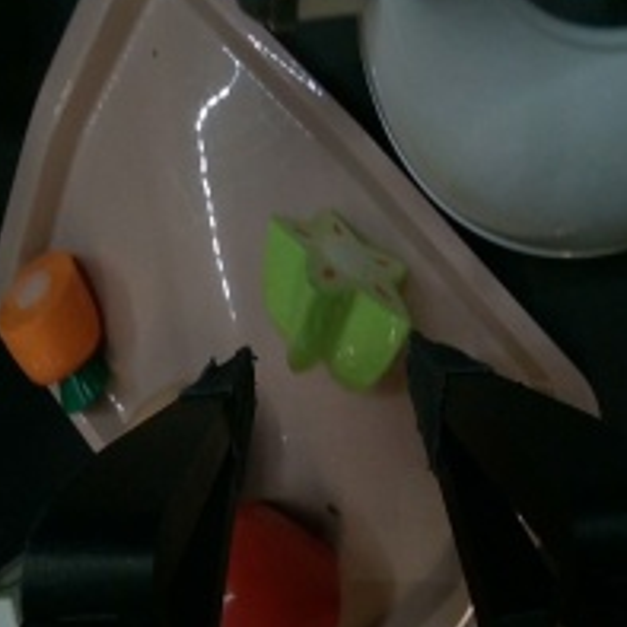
Looking at pixel x=507, y=326 and pixel x=253, y=192, the camera sits closer to pixel x=507, y=326.
The extra depth of the pink board at pixel x=179, y=125 over pixel x=268, y=7 is 3 in.
Between pixel x=125, y=326 and pixel x=316, y=36, the one closer to the camera is pixel x=316, y=36.
Comparing pixel x=564, y=517 with pixel x=399, y=561, the object at greater depth is pixel x=399, y=561.
